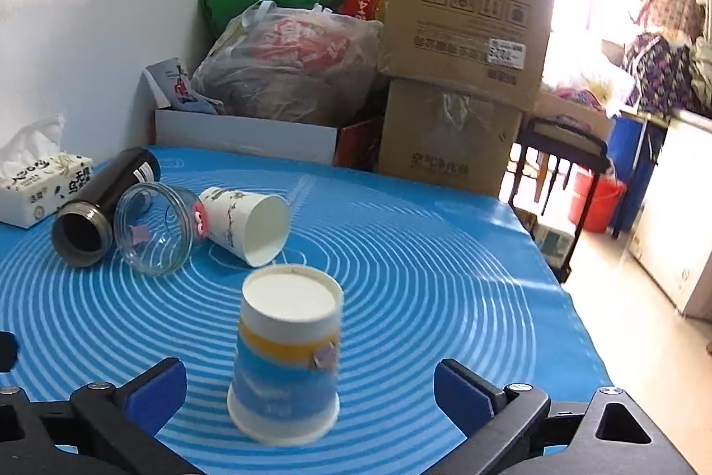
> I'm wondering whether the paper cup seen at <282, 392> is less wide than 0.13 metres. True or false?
True
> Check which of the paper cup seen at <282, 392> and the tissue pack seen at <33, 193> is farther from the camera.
The tissue pack is deeper.
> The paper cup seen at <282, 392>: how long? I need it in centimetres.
close to 10 centimetres
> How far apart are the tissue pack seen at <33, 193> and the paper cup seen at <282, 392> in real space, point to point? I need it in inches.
Close to 16 inches.
